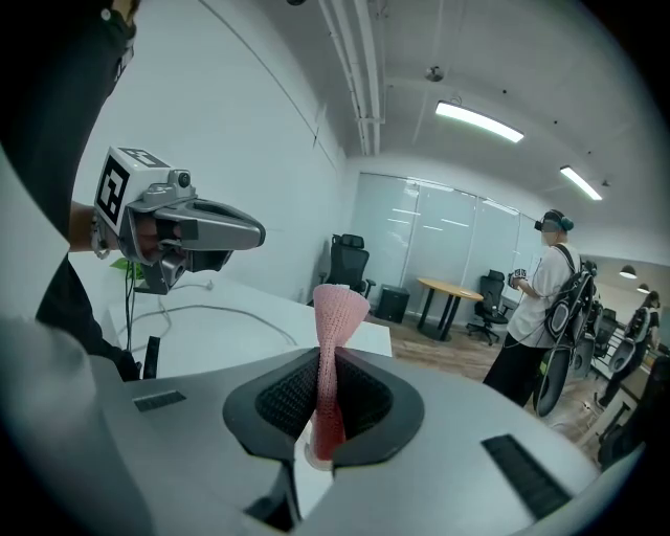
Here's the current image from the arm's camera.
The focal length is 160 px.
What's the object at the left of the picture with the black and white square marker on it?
It's another hand-held gripper, worn or held by a person.
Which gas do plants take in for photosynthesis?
Carbon dioxide
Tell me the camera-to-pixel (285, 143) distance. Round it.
I'd estimate 1.1 m.
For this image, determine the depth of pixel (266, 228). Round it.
It's about 1.1 m away.
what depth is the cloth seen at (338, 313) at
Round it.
0.1 m or so.
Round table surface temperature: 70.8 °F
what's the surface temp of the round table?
70.8 °F
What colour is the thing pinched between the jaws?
It's pink.
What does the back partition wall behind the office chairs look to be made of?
It looks like glass panels.
